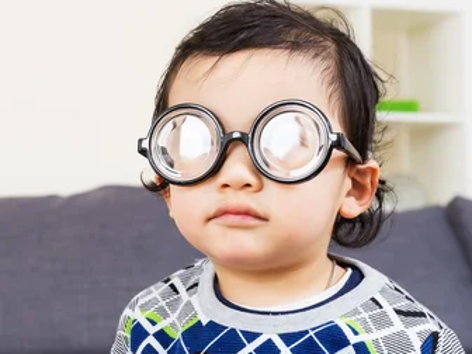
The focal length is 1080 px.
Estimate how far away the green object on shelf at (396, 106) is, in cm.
329.3
